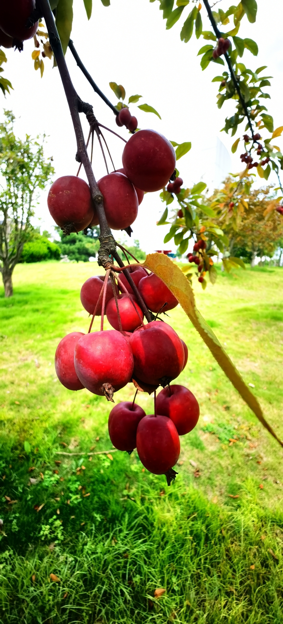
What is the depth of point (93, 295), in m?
0.165
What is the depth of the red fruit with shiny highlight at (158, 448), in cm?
14.7
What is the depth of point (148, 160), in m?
0.146
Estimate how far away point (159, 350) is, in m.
0.117
